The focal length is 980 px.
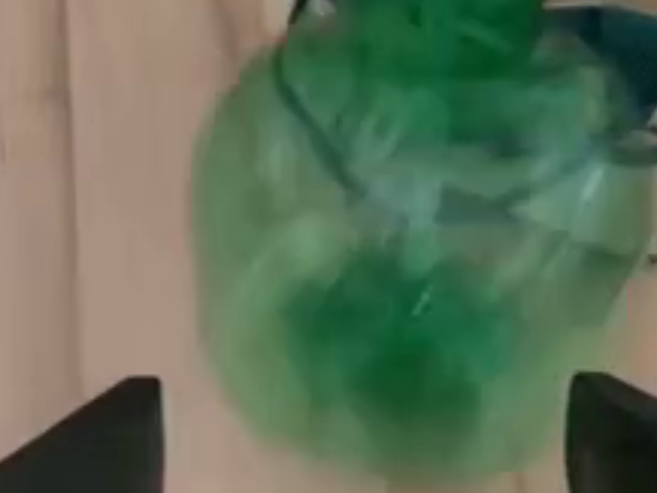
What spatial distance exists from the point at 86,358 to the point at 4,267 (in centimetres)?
5.5

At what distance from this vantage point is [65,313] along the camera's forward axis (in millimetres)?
396

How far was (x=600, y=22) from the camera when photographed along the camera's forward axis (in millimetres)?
289

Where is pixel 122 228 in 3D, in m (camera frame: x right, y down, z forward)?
(-0.088, -0.008, 0.413)

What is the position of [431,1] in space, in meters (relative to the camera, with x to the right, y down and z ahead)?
(0.015, -0.037, 0.149)

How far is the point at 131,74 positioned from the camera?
0.447 m

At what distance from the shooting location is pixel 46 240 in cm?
41.0

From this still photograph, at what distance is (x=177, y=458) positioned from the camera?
0.372 metres

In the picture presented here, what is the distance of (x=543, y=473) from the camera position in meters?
0.376

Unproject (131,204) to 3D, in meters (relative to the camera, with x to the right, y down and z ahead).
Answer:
(-0.085, -0.018, 0.418)

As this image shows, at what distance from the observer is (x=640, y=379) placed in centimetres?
39.4

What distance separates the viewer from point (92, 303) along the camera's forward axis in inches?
15.66

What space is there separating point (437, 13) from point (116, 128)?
30.6cm

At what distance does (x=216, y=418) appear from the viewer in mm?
378
